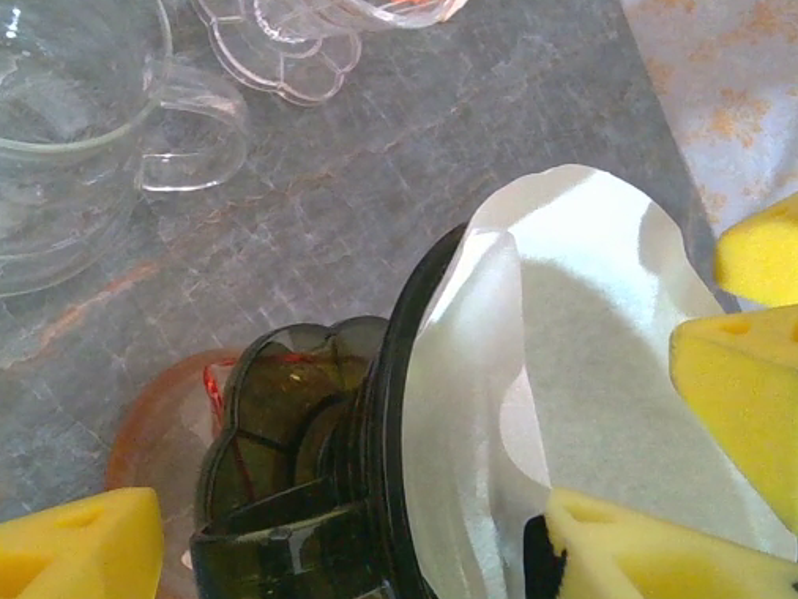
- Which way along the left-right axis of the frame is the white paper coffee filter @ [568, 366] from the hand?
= right
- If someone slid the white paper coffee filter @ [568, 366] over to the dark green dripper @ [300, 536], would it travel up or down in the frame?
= down
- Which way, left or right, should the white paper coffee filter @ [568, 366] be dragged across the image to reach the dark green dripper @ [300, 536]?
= left
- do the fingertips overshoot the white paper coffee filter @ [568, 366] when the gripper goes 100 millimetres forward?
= yes
